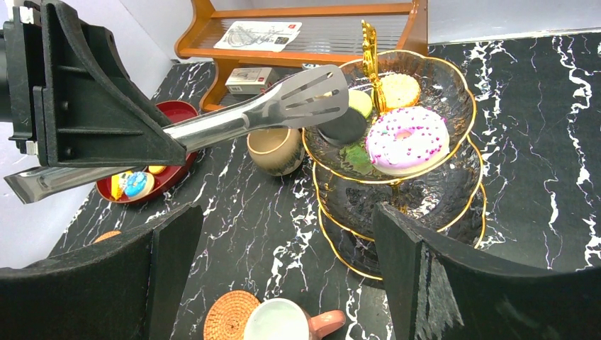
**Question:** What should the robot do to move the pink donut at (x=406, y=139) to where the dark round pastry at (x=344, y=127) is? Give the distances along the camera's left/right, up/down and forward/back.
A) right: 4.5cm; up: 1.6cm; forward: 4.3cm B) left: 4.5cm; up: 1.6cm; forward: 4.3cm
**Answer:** B)

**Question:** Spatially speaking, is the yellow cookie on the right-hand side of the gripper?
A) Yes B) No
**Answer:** A)

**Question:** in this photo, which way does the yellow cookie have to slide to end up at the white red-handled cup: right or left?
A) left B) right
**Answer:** A)

